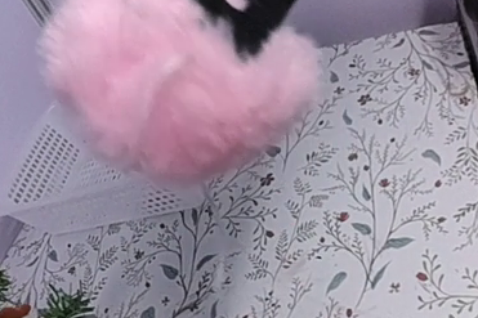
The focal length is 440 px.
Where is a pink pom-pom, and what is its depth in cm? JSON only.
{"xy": [170, 107], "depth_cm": 7.8}
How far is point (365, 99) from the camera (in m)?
0.549
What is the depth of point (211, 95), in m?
0.080
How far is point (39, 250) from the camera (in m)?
0.605
